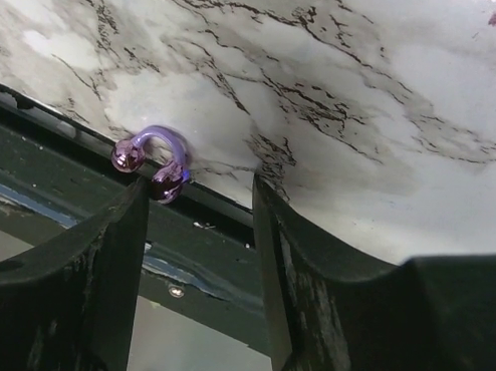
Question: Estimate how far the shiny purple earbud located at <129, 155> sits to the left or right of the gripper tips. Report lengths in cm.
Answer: For the shiny purple earbud located at <129, 155>: 2.7cm left.

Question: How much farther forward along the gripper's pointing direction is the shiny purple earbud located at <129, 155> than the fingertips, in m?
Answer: Approximately 0.011m.

